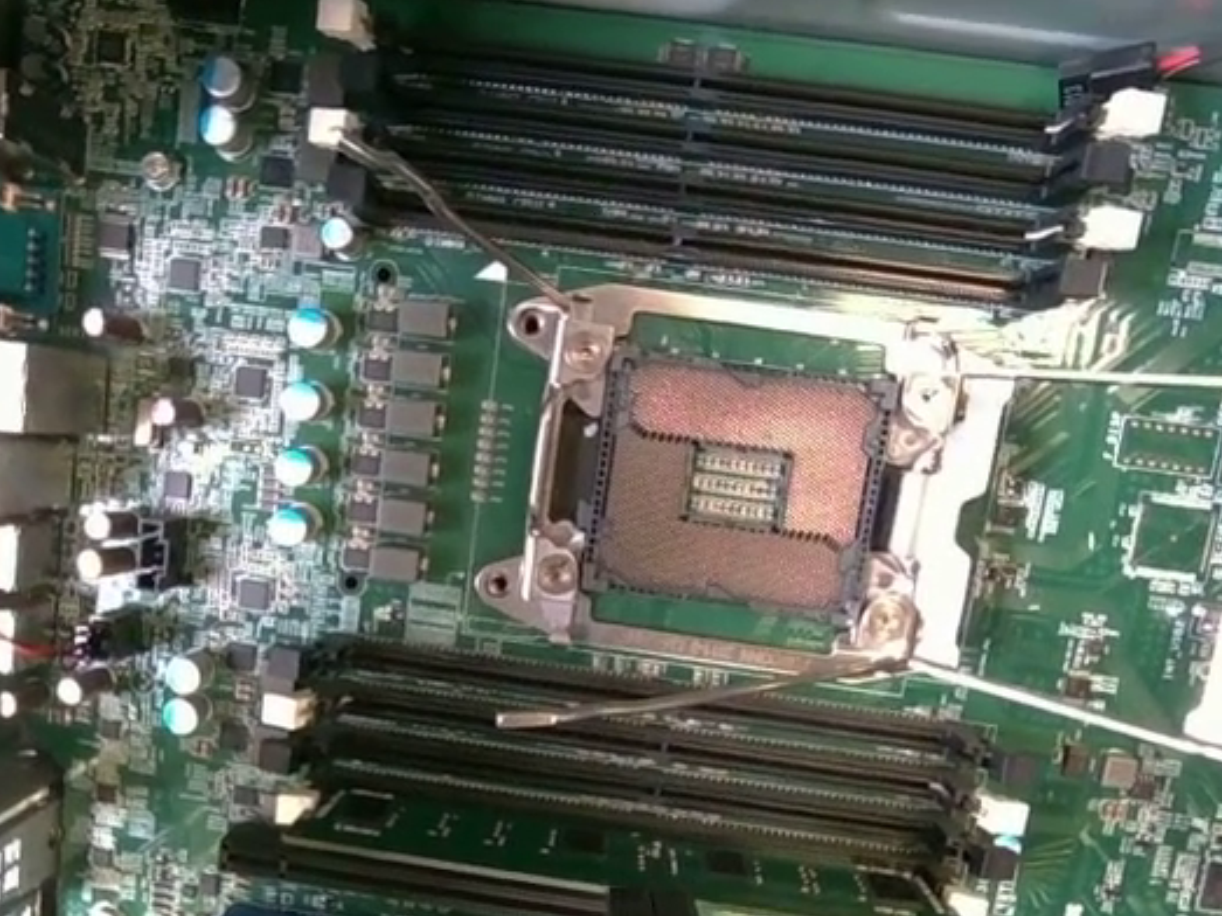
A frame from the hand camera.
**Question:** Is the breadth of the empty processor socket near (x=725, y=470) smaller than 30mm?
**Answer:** No

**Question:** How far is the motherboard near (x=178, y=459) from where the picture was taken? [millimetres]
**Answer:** 202mm

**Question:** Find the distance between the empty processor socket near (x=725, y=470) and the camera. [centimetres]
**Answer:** 19.6cm

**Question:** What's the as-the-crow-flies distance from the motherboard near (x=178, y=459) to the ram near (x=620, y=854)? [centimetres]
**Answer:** 12.9cm

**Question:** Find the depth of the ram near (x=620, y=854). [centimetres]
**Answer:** 19.2cm

